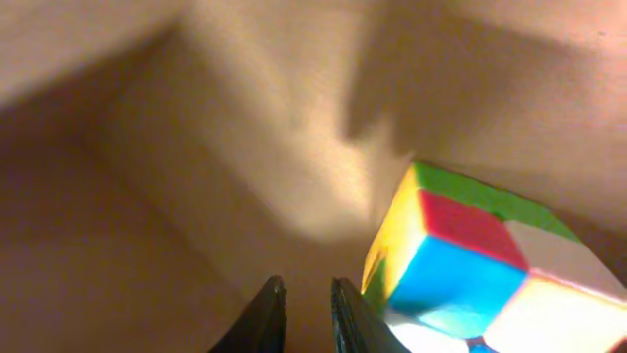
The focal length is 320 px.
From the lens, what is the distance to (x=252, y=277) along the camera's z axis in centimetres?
15.7

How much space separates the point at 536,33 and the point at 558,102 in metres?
0.023

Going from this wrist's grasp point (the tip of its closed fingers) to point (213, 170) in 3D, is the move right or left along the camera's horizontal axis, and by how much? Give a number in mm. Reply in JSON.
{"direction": "left", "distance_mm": 42}

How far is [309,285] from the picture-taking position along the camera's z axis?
5.93 inches

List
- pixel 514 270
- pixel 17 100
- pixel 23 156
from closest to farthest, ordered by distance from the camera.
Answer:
pixel 514 270 < pixel 17 100 < pixel 23 156

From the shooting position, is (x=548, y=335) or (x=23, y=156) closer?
(x=548, y=335)

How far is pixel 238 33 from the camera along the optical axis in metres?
0.114

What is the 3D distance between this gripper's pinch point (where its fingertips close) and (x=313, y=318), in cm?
7.3

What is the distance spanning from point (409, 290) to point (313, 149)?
0.067m

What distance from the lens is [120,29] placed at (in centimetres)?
10.2

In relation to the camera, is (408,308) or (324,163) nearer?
(408,308)

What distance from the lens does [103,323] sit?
0.117 metres

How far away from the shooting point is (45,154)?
12.5 cm

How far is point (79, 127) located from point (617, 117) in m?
0.195

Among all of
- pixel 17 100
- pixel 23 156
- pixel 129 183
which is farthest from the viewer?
pixel 129 183

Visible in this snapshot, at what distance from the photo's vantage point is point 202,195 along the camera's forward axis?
14.6cm

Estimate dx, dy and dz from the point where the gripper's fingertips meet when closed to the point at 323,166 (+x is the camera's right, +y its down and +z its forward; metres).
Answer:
(0.005, -0.038, 0.031)

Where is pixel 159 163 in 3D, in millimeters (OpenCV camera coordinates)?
(-69, -5, 144)

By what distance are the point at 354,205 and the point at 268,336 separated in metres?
0.070

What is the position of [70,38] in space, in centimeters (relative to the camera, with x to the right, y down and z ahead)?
(-7.0, -4.0, 9.2)

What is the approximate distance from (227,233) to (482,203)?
0.108 m

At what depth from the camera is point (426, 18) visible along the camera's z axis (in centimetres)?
9.9

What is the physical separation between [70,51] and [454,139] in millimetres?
127

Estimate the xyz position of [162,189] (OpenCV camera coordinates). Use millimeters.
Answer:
(-70, 7, 149)

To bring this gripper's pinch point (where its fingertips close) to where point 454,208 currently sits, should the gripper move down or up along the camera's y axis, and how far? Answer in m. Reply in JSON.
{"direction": "up", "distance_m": 0.026}

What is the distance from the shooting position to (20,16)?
77 mm

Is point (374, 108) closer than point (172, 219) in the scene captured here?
Yes
